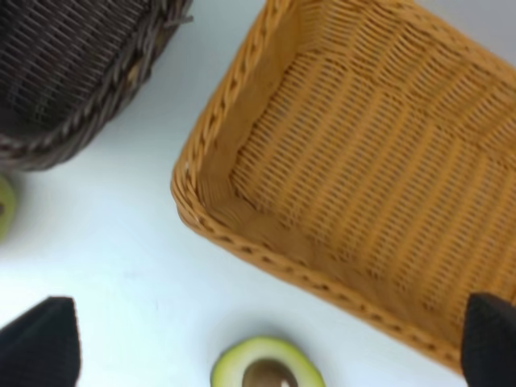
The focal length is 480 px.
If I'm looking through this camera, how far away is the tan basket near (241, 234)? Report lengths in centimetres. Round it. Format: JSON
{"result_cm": 28}
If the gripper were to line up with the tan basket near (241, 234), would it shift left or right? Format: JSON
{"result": "left"}
